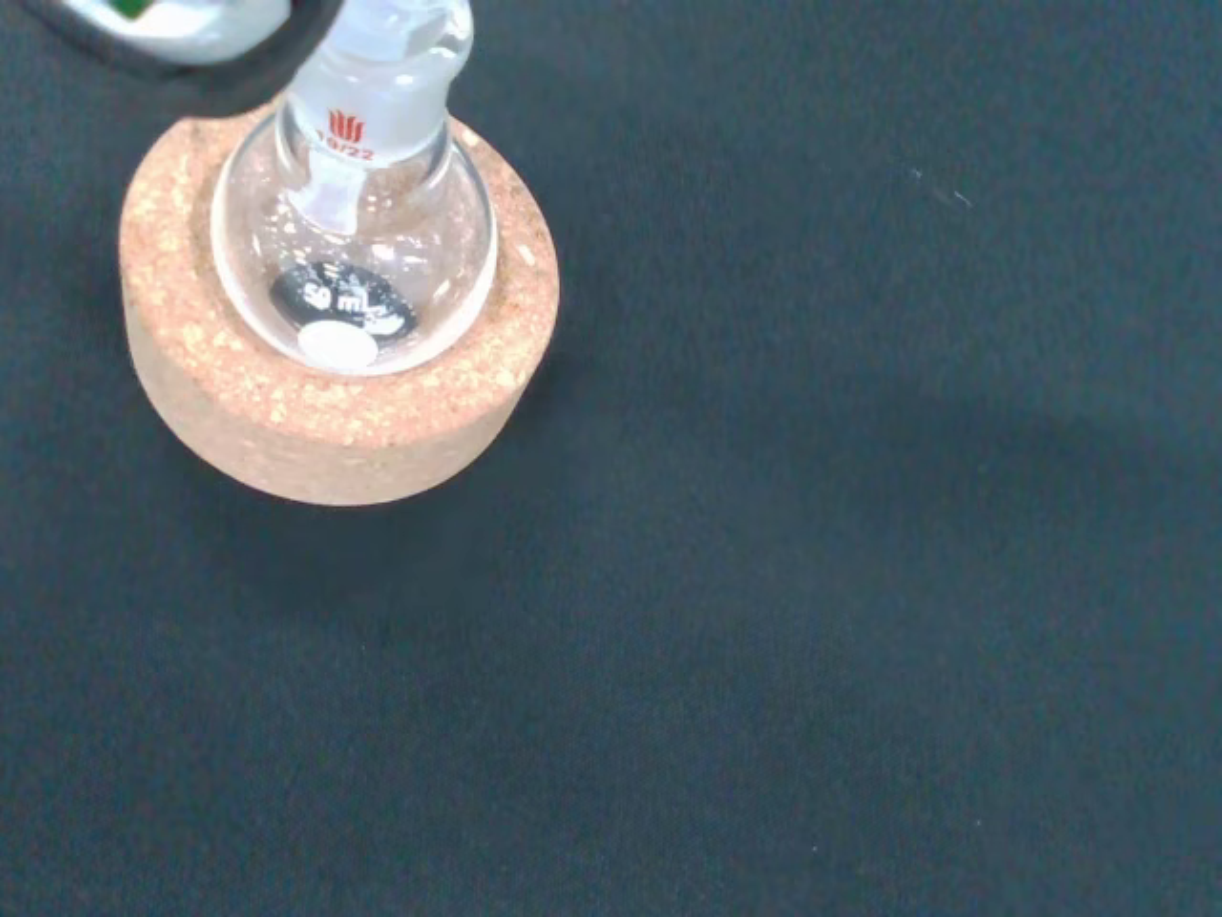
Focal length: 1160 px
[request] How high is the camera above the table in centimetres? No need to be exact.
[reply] Approximately 21 cm.
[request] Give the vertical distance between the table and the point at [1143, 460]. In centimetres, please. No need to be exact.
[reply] Approximately 0 cm.
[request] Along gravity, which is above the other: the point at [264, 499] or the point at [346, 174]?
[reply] The point at [346, 174].
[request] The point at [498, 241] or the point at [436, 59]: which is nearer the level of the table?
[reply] The point at [498, 241].
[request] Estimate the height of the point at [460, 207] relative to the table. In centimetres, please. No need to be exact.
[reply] Approximately 5 cm.
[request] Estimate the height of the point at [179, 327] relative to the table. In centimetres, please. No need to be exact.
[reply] Approximately 3 cm.
